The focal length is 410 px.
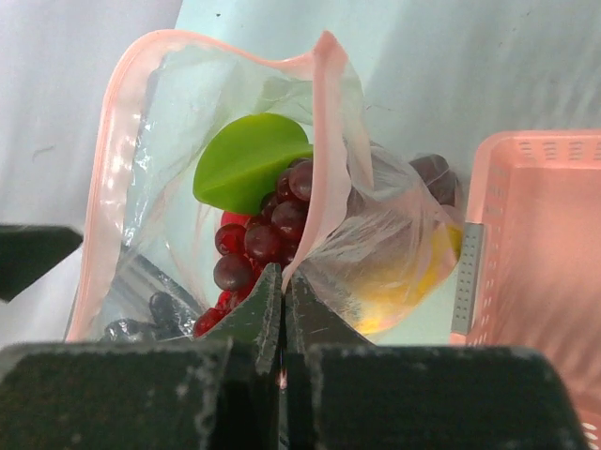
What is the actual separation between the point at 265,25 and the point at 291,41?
0.05 meters

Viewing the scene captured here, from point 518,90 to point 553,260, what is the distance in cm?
14.7

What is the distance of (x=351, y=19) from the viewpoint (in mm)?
445

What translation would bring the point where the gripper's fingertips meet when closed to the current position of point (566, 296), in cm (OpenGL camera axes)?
(21.5, -3.9, -17.2)

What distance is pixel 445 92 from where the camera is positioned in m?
0.39

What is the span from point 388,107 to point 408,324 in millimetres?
219

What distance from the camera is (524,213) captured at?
341 millimetres

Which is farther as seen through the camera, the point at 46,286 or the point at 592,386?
the point at 46,286

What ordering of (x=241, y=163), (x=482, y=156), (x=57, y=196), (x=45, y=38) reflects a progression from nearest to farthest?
(x=241, y=163) < (x=482, y=156) < (x=45, y=38) < (x=57, y=196)

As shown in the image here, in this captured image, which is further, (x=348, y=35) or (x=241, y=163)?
(x=348, y=35)

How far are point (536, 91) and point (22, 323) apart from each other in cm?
79.3

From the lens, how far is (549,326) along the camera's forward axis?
32.6 centimetres

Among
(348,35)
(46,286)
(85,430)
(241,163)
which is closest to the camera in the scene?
(85,430)

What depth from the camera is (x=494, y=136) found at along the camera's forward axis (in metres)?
0.28

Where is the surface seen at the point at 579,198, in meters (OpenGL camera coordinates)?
(0.218, 0.021, -0.321)

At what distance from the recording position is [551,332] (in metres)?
0.33

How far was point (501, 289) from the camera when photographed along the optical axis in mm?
347

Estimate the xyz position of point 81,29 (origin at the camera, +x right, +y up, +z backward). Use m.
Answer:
(-0.310, 0.277, -0.556)

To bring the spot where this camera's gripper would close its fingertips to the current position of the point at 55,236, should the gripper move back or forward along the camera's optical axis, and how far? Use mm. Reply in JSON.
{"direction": "forward", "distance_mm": 72}

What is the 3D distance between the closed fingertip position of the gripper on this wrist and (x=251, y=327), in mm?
63

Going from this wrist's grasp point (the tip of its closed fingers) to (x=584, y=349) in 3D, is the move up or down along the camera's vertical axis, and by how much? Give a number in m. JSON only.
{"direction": "down", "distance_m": 0.077}

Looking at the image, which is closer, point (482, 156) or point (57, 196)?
point (482, 156)

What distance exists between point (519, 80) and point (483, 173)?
122 millimetres

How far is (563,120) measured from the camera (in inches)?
13.06

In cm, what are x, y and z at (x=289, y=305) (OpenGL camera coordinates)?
(-0.3, -2.0, -10.2)

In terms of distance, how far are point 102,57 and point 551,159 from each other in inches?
23.58

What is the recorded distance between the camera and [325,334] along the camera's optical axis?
8.3 cm
